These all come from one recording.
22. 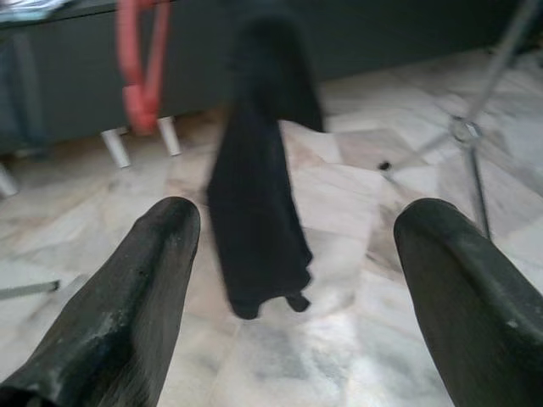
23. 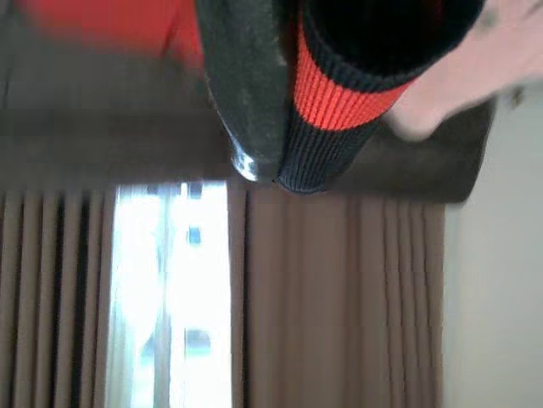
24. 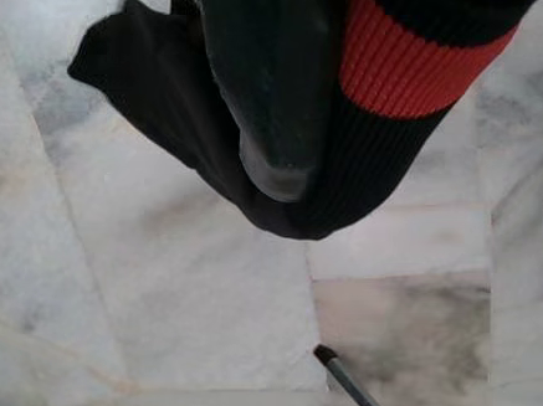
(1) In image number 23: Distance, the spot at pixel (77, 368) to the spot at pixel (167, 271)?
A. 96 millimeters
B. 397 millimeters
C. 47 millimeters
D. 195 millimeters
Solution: B
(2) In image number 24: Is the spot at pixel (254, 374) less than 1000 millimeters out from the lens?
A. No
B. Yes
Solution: B
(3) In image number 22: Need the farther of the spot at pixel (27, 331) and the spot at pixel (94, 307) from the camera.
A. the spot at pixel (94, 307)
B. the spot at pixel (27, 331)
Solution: B
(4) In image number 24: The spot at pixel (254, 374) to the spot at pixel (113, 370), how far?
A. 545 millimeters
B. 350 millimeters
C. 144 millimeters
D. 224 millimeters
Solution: D
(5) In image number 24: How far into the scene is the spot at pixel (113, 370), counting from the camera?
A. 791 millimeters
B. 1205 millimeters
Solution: A
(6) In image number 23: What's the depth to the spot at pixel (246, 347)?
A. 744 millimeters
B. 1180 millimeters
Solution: B
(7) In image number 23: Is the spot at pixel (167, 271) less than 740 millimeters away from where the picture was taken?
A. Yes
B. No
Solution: B
